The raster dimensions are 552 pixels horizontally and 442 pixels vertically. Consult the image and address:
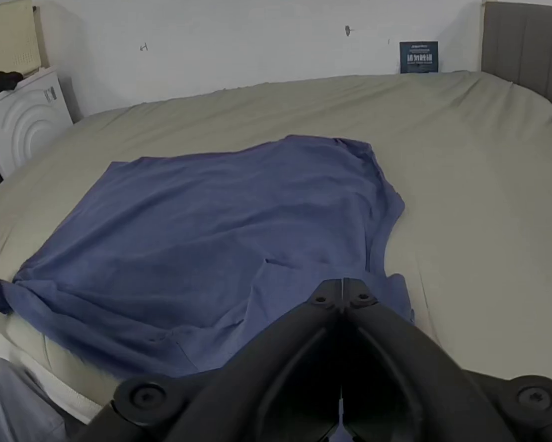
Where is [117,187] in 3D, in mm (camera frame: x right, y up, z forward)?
(-362, 57, 584)

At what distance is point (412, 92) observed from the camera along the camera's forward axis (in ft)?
2.261

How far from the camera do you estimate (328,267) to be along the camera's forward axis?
31.2 cm

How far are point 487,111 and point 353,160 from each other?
40.9 centimetres

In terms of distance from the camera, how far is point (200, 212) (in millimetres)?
460

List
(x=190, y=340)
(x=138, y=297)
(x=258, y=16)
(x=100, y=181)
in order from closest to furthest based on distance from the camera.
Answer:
(x=190, y=340), (x=138, y=297), (x=100, y=181), (x=258, y=16)

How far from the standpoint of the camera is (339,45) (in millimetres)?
989

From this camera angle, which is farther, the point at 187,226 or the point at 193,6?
the point at 193,6

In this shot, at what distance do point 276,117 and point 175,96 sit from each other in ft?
2.730

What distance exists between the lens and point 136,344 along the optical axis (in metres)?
0.276

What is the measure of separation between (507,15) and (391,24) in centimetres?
48.0

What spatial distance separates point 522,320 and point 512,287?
4.4cm

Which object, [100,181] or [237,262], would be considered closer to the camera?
[237,262]

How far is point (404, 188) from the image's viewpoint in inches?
15.68

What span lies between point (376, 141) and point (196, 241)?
37.8 cm

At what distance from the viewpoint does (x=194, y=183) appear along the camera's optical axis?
1.732 feet

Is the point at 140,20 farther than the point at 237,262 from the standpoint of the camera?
Yes

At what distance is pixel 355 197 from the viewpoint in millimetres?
391

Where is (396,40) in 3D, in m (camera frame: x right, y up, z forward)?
(0.476, 0.739, 0.917)

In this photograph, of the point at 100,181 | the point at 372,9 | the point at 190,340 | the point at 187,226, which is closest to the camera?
the point at 190,340

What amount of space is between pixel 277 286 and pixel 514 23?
102.3cm

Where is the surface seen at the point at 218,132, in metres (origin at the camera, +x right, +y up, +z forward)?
(-0.154, 0.222, 0.703)

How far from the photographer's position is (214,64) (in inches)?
44.74
